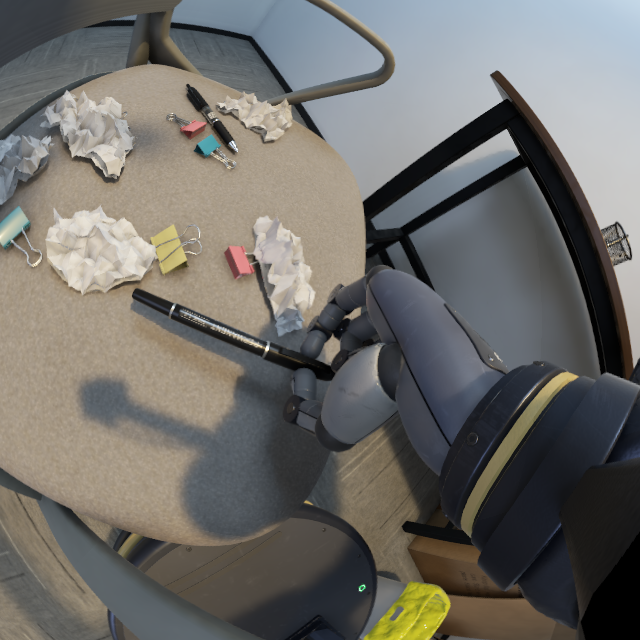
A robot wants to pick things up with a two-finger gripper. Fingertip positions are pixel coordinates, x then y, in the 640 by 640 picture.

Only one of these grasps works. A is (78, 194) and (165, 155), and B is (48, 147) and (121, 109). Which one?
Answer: B

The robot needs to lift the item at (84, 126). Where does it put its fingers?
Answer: [[60, 150], [122, 113]]

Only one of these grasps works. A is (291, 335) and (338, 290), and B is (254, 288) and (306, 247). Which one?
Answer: B

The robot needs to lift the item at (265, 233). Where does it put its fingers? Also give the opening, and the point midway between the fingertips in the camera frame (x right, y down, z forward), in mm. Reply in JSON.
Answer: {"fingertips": [[237, 286], [307, 252]], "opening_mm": 82, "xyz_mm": [-37, -45, 233]}

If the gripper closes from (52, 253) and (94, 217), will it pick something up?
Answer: No

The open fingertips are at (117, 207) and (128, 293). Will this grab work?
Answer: Yes

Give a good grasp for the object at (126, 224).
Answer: [[103, 298], [111, 205]]

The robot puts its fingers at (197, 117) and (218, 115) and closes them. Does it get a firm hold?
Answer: Yes

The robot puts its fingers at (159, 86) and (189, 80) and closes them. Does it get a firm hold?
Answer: No

